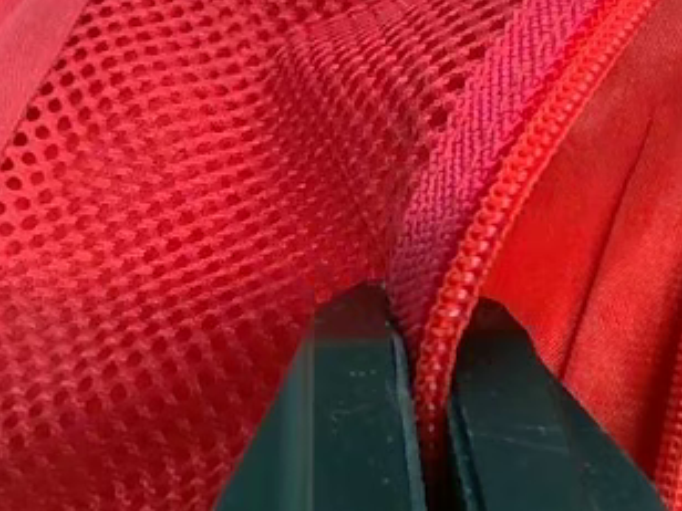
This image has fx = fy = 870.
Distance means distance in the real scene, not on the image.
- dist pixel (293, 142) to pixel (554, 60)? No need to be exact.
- It's about 4 centimetres.
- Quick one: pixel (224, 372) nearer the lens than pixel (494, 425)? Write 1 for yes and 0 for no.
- 0
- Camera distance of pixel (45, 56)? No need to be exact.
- About 14 centimetres.
